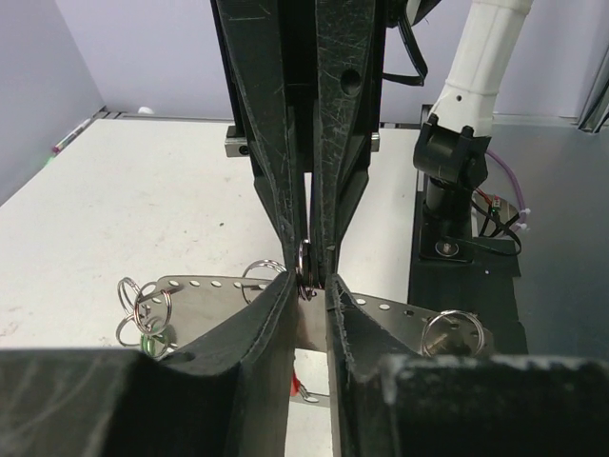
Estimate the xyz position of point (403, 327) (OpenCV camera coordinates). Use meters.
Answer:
(0.039, 0.039, 0.160)

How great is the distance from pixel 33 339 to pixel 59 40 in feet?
2.152

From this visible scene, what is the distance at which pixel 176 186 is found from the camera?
0.728 m

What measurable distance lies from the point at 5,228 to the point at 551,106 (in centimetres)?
98.1

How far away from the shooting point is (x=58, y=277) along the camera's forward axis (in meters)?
0.600

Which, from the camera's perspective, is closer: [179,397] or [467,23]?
[179,397]

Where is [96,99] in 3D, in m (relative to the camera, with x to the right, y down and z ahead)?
(-0.488, -0.303, 0.991)

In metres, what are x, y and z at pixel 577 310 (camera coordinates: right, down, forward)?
(0.321, 0.097, 0.464)

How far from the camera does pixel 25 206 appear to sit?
0.734 metres

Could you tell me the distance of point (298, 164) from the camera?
6.30 inches

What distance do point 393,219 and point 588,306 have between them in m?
0.271

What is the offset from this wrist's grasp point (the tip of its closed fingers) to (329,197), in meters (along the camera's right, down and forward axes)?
(0.007, -0.030, 0.007)

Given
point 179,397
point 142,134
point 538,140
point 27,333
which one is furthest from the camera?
point 142,134

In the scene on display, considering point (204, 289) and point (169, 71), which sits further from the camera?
point (169, 71)

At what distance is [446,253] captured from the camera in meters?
0.538

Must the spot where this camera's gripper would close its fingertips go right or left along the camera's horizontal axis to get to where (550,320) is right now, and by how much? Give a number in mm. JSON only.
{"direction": "right", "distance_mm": 283}

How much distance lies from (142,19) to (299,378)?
768 millimetres

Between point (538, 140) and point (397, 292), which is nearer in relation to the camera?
point (397, 292)

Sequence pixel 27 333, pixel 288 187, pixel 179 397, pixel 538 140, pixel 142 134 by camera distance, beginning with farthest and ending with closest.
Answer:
pixel 142 134 > pixel 538 140 > pixel 27 333 > pixel 288 187 > pixel 179 397

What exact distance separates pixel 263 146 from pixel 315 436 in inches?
13.36

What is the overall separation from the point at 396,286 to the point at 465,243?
11.4 centimetres

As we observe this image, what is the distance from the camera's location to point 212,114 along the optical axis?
0.950 m

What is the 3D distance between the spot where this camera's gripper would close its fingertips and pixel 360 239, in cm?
44.5

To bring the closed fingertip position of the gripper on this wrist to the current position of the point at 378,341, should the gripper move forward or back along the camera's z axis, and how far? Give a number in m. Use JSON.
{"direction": "back", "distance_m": 0.066}

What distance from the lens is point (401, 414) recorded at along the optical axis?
0.030 metres

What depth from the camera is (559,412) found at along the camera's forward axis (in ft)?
0.097

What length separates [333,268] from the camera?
158mm
